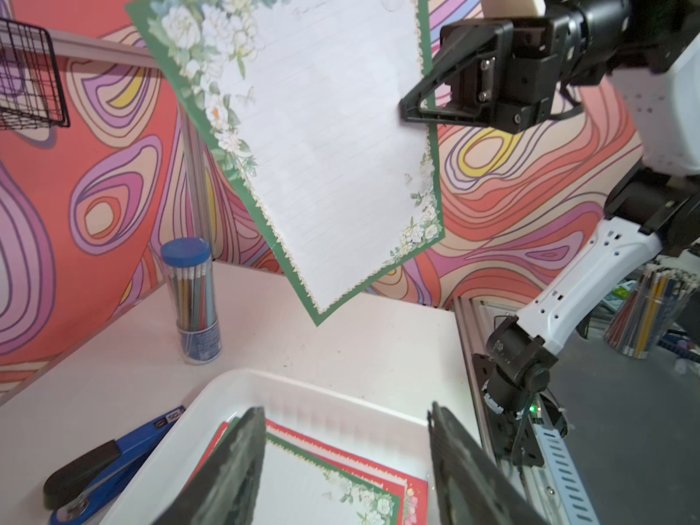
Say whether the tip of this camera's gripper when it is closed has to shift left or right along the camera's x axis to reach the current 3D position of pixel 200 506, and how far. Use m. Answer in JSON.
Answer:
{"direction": "left", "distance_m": 0.029}

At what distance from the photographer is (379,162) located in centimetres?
24.1

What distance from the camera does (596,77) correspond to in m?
0.27

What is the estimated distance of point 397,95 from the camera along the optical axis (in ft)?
0.74

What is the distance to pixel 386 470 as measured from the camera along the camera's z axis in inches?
15.87

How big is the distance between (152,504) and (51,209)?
472 mm

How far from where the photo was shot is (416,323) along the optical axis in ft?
2.23

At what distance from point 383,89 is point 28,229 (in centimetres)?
59.8

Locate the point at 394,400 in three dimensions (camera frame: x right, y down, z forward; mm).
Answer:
(76, 220, 503)

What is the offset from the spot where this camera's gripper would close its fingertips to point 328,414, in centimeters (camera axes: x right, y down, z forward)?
(-3.0, 15.7, 33.2)

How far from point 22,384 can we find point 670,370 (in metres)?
1.22

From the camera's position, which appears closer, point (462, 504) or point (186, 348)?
point (462, 504)

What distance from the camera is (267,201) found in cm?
21.0

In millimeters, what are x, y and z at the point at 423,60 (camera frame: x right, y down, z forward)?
(56, -143, 221)

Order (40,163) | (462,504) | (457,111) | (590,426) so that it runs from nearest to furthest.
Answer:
(462,504)
(457,111)
(40,163)
(590,426)

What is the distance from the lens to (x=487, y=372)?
570 mm

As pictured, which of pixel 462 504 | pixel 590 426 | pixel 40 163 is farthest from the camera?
pixel 590 426

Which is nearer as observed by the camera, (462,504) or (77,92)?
(462,504)

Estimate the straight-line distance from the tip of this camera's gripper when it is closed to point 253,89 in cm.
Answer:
17.8

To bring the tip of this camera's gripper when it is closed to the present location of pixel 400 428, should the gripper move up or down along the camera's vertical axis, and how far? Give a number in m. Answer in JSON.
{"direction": "down", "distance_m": 0.161}

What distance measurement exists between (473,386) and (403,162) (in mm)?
454

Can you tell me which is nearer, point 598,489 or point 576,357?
point 598,489

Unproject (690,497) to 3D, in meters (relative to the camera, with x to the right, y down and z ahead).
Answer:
(0.477, 0.308, 0.422)

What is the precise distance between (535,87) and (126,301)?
2.662 ft

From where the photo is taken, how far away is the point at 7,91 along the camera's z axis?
40.1cm

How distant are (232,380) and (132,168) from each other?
19.48 inches

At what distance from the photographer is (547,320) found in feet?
1.41
